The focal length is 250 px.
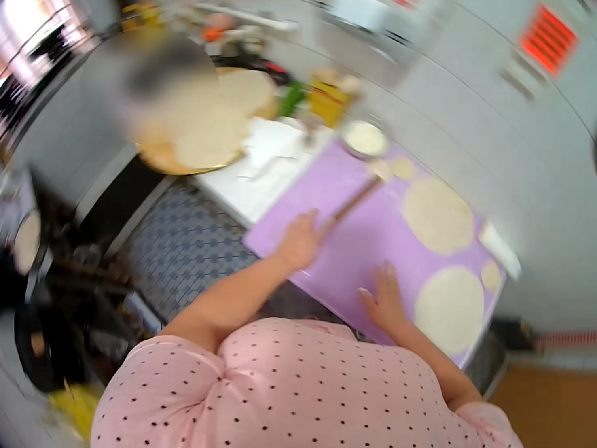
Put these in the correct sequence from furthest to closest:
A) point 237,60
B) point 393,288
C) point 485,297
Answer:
point 237,60 > point 485,297 > point 393,288

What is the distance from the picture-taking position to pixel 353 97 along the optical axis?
0.610 m

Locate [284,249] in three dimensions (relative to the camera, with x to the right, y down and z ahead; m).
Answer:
(-0.027, 0.047, 0.473)

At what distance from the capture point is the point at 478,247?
1.994 ft

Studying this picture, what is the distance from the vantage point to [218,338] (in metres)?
0.288

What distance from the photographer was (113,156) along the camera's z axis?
4.343 ft

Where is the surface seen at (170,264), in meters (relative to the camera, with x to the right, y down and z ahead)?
(-0.765, 0.239, 1.333)

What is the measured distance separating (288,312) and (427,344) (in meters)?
0.970

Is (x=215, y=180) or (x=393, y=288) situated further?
(x=215, y=180)

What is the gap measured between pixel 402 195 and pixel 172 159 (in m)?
0.664

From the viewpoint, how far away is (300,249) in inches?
19.02

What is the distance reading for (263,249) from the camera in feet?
1.964

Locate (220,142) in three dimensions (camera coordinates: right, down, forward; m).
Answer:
(-0.216, -0.223, 0.635)

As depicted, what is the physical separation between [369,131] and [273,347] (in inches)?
24.98

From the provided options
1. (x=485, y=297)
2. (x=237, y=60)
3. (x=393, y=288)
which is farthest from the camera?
(x=237, y=60)

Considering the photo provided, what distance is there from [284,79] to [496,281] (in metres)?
0.964

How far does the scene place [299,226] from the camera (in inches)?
20.25

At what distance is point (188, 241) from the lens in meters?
1.382

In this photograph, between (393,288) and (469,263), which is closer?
(393,288)

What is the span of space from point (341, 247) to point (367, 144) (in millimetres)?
302

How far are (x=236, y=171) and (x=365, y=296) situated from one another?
44.4 centimetres

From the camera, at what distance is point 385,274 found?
0.517 m
